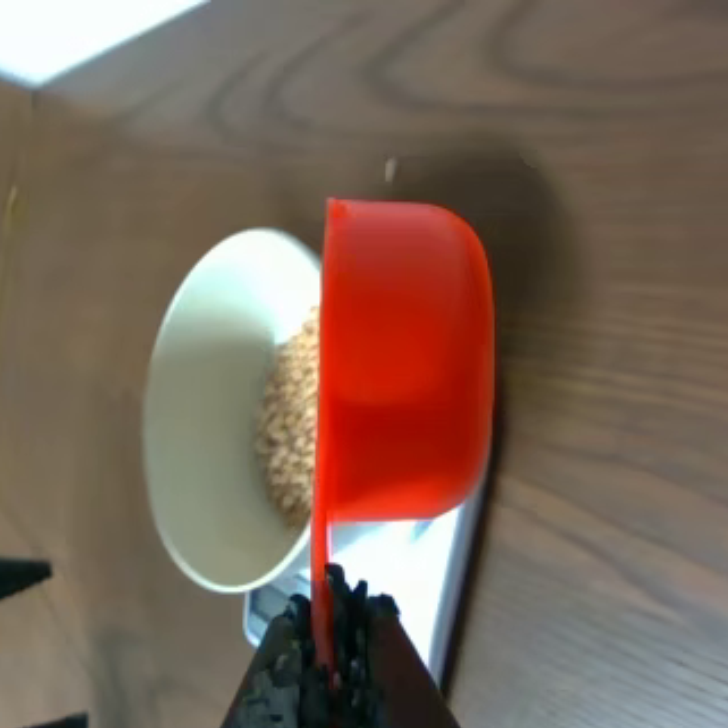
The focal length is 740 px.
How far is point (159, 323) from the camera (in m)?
0.63
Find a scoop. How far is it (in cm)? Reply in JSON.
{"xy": [407, 325], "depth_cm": 10.2}
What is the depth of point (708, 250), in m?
0.28
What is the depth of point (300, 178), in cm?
49.2
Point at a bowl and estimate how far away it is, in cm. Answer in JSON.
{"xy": [246, 295], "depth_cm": 39.1}
